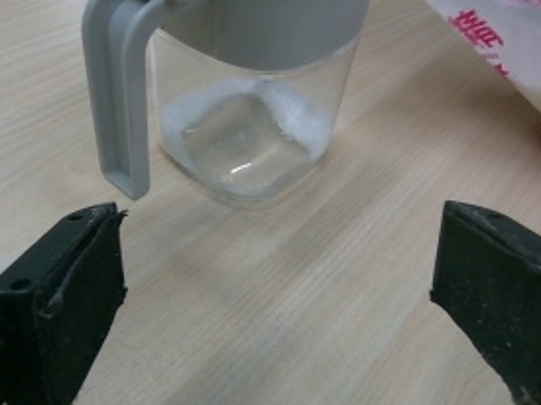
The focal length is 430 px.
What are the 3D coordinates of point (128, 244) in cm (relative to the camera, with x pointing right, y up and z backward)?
(-5.7, -1.7, -17.0)

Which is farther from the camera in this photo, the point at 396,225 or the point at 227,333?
the point at 396,225

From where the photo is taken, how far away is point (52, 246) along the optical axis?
7.4 centimetres

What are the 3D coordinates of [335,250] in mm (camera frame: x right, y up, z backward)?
(27, -20, -181)

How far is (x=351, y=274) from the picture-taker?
0.174 m

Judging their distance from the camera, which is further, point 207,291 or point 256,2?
point 207,291

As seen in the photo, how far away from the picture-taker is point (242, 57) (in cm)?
13.6

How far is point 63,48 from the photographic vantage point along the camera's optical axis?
260 millimetres

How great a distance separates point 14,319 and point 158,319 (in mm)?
92

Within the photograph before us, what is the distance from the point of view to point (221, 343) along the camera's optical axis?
14.8 centimetres

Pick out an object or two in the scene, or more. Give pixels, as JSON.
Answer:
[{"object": "jar", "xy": [252, 107]}]

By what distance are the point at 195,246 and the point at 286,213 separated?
0.143 feet

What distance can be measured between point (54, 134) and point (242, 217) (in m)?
0.106

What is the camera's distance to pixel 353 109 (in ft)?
0.823

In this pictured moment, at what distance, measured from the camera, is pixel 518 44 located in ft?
0.786

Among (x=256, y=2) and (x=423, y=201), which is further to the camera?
(x=423, y=201)

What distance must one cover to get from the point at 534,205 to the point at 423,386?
11.8 centimetres

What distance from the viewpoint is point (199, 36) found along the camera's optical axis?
0.449 feet
